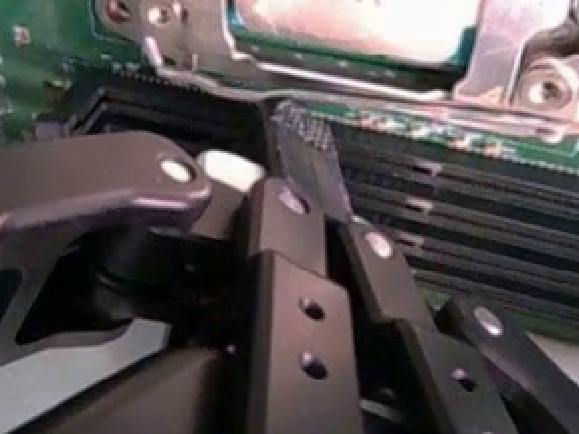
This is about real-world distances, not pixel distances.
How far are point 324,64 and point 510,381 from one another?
0.07 meters

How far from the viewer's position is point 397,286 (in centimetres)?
11.9

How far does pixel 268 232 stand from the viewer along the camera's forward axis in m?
0.11

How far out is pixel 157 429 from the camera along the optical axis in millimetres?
75

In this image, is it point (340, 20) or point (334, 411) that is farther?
point (340, 20)

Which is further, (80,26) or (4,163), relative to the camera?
(80,26)

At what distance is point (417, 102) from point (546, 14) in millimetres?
29

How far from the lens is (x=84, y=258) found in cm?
10.6

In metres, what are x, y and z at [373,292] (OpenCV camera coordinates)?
(0.012, 0.011, 0.113)

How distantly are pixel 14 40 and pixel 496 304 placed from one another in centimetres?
12.0

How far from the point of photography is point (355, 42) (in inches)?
5.26

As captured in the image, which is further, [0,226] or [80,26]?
[80,26]

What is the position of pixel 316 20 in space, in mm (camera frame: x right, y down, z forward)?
(4, -33, 133)

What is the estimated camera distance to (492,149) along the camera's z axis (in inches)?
5.95

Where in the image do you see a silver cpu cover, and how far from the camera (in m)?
(546, 18), 0.123 m

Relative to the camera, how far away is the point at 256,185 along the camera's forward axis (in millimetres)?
120

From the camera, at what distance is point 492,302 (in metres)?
0.17

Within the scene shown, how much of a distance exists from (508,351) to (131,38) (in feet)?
0.30
